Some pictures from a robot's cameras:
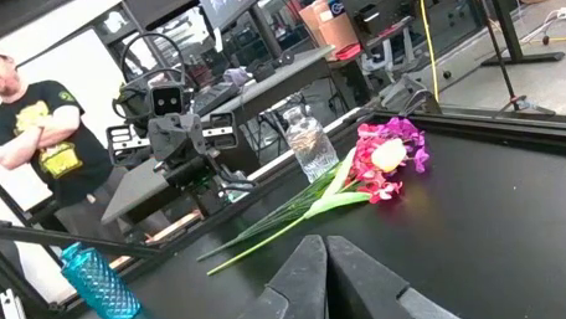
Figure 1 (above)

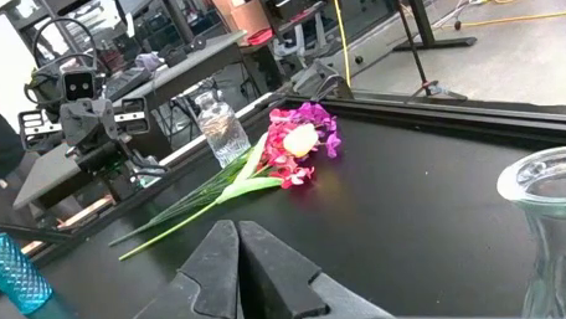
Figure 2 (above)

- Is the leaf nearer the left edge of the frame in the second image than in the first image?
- yes
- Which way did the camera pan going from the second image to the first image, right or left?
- left
